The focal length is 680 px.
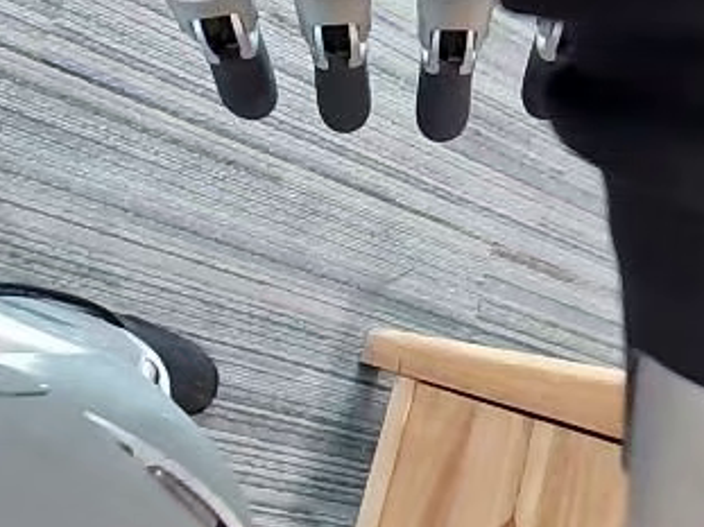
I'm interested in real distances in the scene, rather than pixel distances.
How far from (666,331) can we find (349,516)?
61.4cm

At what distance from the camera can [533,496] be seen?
364mm

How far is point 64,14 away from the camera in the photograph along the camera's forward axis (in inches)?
20.22

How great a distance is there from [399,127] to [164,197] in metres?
0.225

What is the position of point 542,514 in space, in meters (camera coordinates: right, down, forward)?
(0.097, 0.127, 0.353)

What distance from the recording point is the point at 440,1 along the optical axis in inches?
5.61

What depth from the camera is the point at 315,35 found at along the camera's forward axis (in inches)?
6.56

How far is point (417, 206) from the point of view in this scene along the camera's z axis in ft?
2.128

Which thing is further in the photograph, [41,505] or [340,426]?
[340,426]

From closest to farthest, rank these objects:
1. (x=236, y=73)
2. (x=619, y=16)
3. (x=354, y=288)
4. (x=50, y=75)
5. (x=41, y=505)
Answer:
(x=619, y=16) → (x=41, y=505) → (x=236, y=73) → (x=50, y=75) → (x=354, y=288)

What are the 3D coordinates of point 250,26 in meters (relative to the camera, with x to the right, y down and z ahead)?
(-0.024, -0.057, 0.161)

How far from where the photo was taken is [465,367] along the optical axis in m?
0.459

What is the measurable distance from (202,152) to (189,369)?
0.573 ft

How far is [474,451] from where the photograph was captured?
42.2 cm

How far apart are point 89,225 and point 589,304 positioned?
51.6 centimetres

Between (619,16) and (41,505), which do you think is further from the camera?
(41,505)

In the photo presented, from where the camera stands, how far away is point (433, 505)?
44.5 cm

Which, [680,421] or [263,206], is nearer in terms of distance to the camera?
[680,421]

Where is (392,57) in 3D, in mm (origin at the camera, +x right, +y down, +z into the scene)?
(38, -194, 629)

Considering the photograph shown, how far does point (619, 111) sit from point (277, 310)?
55.4cm

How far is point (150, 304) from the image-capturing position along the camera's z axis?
0.553m

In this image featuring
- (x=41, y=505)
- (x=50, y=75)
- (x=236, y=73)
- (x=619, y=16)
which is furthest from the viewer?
(x=50, y=75)

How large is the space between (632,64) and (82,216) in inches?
20.87
